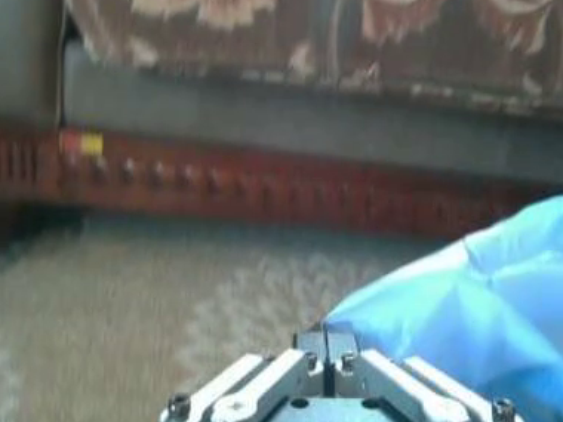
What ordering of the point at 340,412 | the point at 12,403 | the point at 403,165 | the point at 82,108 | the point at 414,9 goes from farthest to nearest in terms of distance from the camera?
the point at 403,165 → the point at 82,108 → the point at 414,9 → the point at 12,403 → the point at 340,412

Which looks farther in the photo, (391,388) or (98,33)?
(98,33)

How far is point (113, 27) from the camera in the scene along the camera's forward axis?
0.56 meters

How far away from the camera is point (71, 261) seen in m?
0.74

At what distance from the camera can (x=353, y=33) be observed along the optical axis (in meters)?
0.59

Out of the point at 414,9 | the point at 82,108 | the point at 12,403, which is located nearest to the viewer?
the point at 12,403

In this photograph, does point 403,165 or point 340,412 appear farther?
point 403,165

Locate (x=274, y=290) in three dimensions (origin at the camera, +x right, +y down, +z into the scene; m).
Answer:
(-0.009, 0.092, 0.756)

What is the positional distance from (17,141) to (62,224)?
18.0 cm

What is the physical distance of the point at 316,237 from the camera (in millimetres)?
901

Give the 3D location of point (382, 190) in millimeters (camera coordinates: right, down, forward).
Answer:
(158, -25, 743)

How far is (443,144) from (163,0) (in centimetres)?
44.5

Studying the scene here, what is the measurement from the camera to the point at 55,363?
0.58m

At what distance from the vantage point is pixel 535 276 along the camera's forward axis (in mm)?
215

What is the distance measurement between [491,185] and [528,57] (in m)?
0.19

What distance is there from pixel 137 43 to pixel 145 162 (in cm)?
15.1

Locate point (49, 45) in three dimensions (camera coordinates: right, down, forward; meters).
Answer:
(-0.299, -0.162, 0.626)

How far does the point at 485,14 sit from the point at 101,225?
643mm

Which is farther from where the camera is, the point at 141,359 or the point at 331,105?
the point at 331,105

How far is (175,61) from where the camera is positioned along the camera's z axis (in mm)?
585

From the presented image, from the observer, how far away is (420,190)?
29.54 inches

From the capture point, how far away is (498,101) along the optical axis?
0.64 metres

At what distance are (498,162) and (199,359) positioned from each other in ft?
1.69
